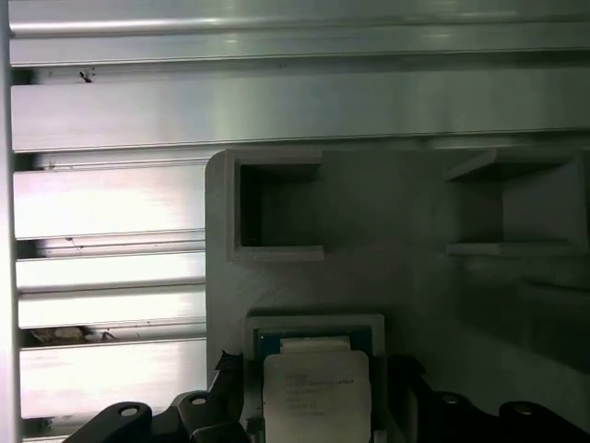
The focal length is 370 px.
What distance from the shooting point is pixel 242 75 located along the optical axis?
0.559ft

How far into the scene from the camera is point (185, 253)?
0.542ft

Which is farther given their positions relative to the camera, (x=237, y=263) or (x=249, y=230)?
(x=237, y=263)

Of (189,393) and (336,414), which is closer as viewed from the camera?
(189,393)

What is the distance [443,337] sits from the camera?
163mm

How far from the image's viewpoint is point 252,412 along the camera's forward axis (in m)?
0.146

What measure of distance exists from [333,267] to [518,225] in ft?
0.265

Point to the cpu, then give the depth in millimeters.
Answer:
(316, 392), 145 millimeters

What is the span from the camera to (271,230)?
16.2cm

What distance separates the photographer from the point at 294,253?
123 mm

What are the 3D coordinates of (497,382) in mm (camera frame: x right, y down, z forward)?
(92, 70, 163)

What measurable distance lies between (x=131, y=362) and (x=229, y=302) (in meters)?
0.053

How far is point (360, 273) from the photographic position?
6.38 inches

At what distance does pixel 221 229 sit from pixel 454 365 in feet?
0.395

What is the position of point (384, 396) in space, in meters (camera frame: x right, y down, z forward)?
(0.037, 0.068, 0.146)

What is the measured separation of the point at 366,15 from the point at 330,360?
0.520 feet

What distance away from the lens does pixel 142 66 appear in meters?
0.169

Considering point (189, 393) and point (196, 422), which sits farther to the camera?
point (189, 393)
